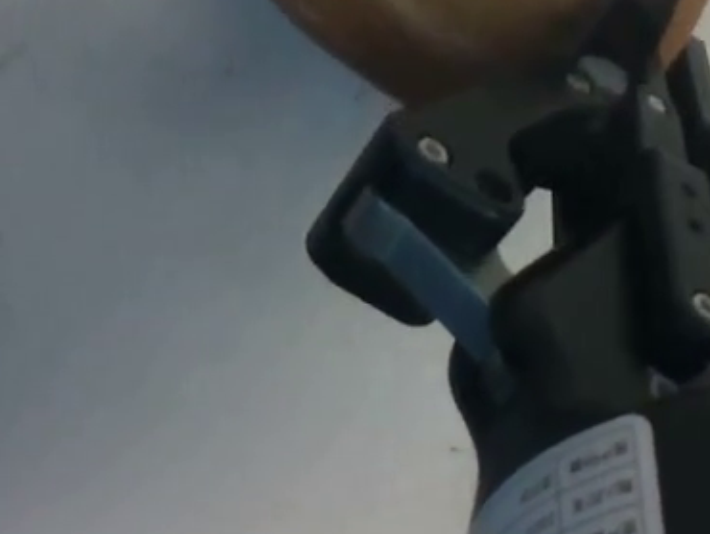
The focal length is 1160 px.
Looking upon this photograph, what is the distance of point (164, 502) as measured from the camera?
1.323ft

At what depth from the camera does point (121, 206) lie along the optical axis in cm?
31.4

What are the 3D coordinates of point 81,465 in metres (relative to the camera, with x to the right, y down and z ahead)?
(-0.086, 0.063, 0.384)

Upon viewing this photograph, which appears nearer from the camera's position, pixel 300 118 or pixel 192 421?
pixel 300 118

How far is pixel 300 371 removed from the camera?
36.9cm

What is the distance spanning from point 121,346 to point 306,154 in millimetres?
86

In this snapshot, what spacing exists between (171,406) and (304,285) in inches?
2.46

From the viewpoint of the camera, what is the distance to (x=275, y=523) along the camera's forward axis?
42.1cm

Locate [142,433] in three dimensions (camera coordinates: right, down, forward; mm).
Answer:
(-66, 52, 377)

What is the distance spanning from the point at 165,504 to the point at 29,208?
0.441ft

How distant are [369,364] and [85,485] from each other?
0.10 m

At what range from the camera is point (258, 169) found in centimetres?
31.2

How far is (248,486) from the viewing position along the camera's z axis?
40.5 cm

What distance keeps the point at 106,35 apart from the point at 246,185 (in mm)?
56

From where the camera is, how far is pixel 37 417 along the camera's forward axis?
36.5 cm

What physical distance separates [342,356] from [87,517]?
0.351ft

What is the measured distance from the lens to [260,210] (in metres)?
0.32

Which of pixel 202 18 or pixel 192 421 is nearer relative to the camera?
pixel 202 18

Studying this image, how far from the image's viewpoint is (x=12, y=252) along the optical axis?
32.0 cm

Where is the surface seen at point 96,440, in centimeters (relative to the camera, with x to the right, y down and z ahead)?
(-8.0, 5.4, 37.6)
